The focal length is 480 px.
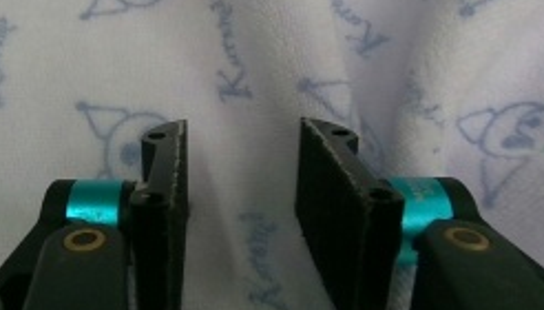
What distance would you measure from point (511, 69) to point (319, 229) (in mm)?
79

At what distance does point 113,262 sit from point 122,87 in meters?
0.064

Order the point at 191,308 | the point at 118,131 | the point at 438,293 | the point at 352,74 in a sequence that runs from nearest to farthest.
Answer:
the point at 438,293 < the point at 191,308 < the point at 118,131 < the point at 352,74

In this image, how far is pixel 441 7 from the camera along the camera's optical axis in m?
0.135

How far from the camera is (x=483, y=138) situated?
11.2 cm

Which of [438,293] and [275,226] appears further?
[275,226]

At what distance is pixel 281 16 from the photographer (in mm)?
130

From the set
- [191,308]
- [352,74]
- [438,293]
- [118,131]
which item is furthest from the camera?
[352,74]

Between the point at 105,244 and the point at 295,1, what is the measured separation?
0.091 m

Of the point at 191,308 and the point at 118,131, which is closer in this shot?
the point at 191,308

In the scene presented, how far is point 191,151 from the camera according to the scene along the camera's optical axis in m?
0.103

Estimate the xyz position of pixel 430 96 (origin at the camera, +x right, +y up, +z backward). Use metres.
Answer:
(0.039, 0.015, -0.128)

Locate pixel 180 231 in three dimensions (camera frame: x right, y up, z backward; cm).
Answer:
(-1.6, -1.3, -8.0)

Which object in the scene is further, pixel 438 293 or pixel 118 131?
pixel 118 131

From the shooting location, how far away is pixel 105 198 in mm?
79

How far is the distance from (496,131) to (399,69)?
0.097 feet

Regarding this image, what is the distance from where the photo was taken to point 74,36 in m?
0.120

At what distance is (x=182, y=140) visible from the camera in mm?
90

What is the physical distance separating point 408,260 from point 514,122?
6.3 cm

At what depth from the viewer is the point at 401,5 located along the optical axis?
141 mm

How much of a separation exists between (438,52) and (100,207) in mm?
95

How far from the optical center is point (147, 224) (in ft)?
0.237

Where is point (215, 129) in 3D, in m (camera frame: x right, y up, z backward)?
(-0.014, 0.006, -0.118)
